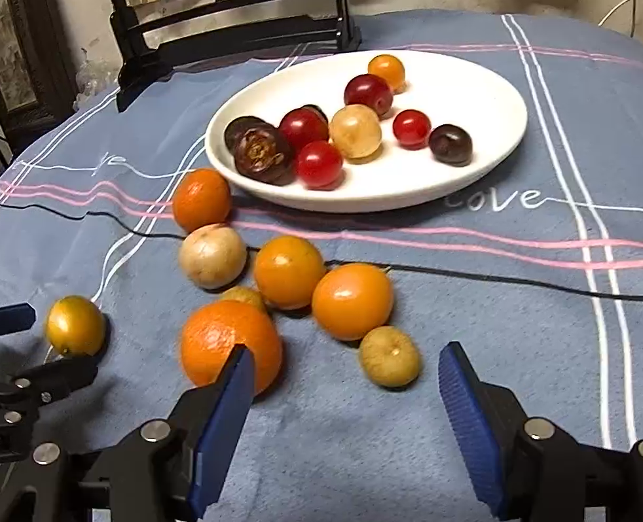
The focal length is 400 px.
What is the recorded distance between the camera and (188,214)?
25.3 cm

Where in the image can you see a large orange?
(224,347)

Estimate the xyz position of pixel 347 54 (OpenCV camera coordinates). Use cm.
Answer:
(2.5, -21.7, 38.4)

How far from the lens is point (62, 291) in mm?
258

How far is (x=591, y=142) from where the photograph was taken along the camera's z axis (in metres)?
0.251

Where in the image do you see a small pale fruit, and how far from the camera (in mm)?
(389, 356), 160 mm

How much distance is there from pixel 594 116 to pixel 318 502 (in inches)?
13.83

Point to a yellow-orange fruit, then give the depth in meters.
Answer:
(75,325), 0.198 meters

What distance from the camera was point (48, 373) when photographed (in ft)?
0.504

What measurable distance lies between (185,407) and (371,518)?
0.300 feet

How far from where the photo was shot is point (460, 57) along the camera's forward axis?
0.393 m

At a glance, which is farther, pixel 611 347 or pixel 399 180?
pixel 399 180

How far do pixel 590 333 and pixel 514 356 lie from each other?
0.041 meters

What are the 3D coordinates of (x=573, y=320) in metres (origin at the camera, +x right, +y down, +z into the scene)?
(0.121, 0.030, 0.165)

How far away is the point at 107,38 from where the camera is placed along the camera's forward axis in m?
1.252

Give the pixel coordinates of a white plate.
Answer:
(486, 163)

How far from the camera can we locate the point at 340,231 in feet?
0.795

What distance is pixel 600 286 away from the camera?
0.171 metres

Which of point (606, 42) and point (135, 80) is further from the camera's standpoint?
point (135, 80)

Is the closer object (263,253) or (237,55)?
(263,253)

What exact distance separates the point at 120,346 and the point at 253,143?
0.158 meters
